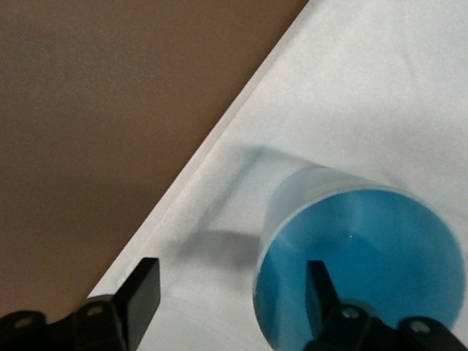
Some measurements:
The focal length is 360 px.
| the white cloth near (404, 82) left/right of gripper | Right |
| the blue cup sideways correction | Right 7.5cm |
| fingertips to the white cloth along approach axis | 4.7cm |
